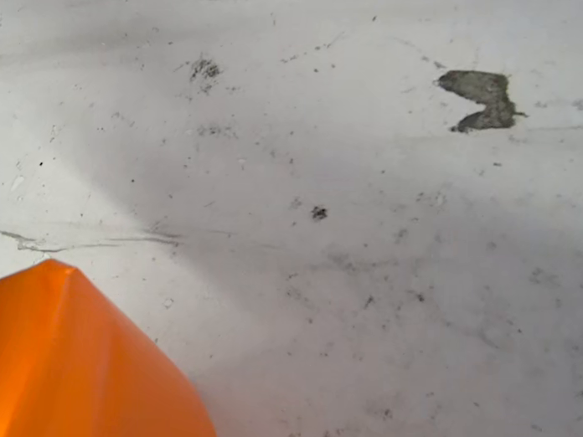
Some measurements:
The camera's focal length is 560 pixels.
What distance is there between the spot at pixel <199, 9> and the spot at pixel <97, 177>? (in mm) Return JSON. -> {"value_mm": 108}
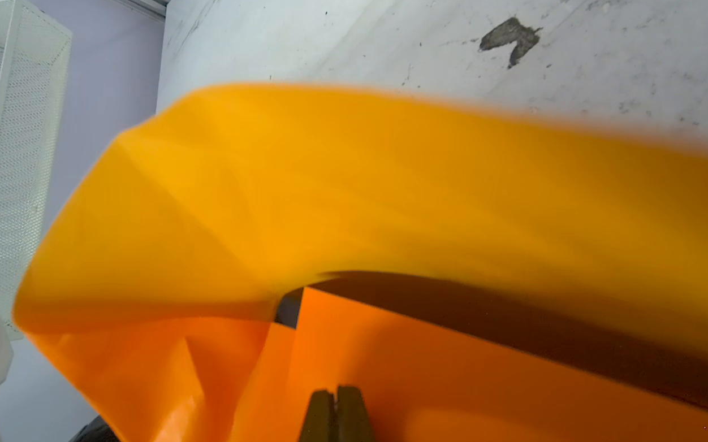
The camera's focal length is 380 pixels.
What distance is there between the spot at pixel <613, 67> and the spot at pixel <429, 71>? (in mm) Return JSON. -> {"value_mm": 101}
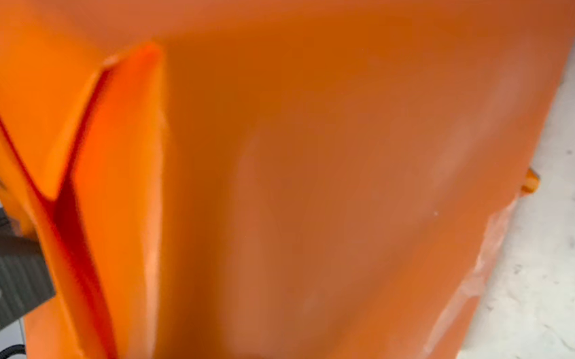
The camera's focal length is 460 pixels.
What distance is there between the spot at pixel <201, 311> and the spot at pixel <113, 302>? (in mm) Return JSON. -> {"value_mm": 15}
